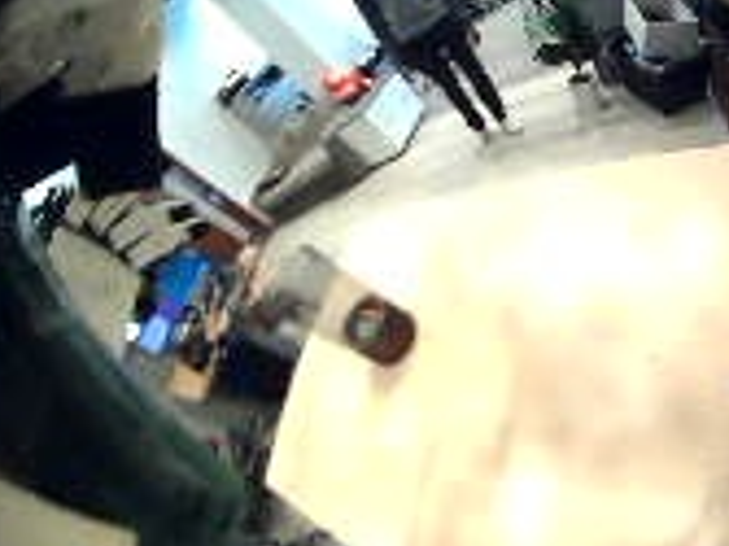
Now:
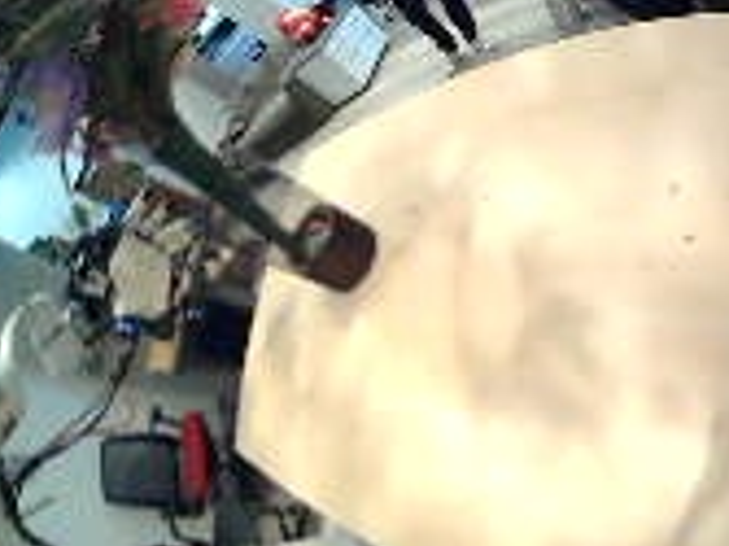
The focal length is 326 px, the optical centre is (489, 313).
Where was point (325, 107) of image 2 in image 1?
[362, 165]
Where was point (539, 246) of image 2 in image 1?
[558, 341]
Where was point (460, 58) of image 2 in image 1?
[488, 135]
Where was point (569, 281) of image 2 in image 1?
[577, 375]
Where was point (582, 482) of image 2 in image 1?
[579, 530]
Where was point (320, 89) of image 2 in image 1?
[359, 150]
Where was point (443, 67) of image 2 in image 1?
[472, 142]
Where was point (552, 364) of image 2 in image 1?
[560, 439]
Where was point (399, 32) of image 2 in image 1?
[434, 103]
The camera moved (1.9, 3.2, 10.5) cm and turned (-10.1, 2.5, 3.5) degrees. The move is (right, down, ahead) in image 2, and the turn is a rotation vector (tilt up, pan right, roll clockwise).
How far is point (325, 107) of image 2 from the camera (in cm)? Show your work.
Same point in image 1: (362, 165)
Lens distortion: too large to triangulate
Depth by eye ~ 245.0 cm
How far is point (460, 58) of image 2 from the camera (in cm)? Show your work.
Same point in image 1: (488, 135)
Lens distortion: too large to triangulate
Depth by eye ~ 181.6 cm
